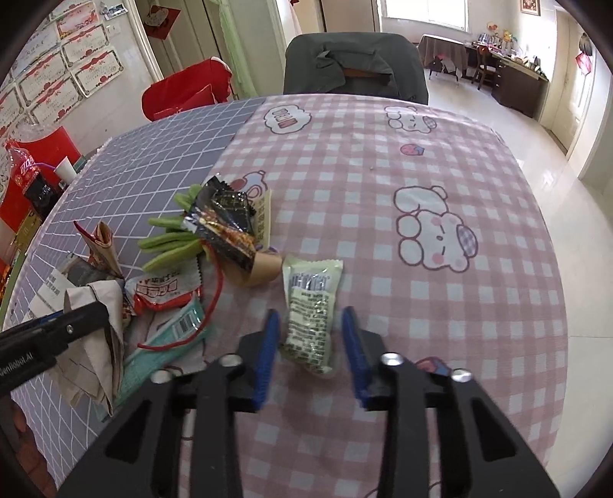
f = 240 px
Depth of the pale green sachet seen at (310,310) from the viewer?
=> Maybe 12 centimetres.
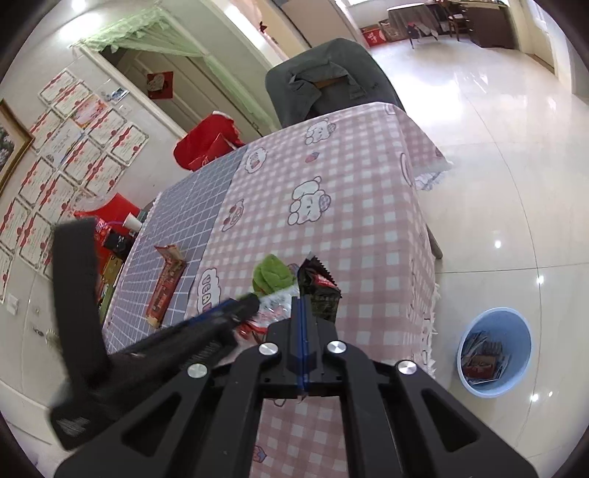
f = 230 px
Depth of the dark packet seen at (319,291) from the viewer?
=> Maybe 14 centimetres.
